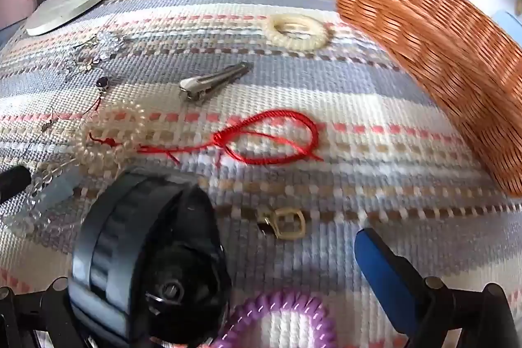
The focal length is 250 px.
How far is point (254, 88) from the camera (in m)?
0.163
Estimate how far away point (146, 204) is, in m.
0.068
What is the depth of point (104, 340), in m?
0.052
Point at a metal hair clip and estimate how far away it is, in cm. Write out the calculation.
Location: (198, 89)
Edge pixels: (181, 94), (239, 77)
Span in pixels = √((239 − 181)² + (94 − 77)²) = 60 px
True span ≈ 4.1 cm
Depth = focal length × true span / span in pixels = 250 × 4.1 / 60 = 17.1 cm
